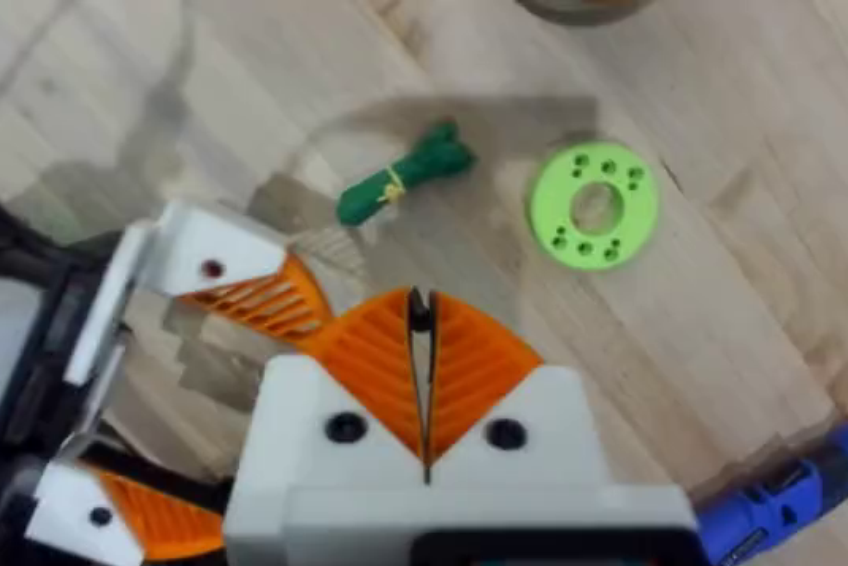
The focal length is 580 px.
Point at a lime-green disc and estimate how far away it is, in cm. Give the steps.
Pixel: (592, 164)
Edge pixels: (565, 264), (624, 146)
Span in the image = √((624 - 565)² + (264 - 146)²) = 132 px
True span ≈ 8.8 cm
Distance = focal length × true span / span in the image = 580 × 8.8 / 132 = 38.7 cm
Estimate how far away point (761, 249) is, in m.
0.43
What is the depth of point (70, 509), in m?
0.26
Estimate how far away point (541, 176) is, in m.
0.39
